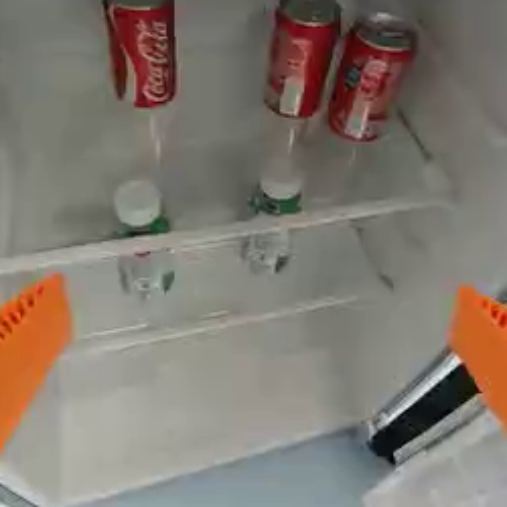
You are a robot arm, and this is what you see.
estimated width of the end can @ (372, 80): 55 mm
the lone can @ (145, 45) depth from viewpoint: 402 mm
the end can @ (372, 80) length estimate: 112 mm
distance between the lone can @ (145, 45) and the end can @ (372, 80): 191 mm
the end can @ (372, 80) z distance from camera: 406 mm
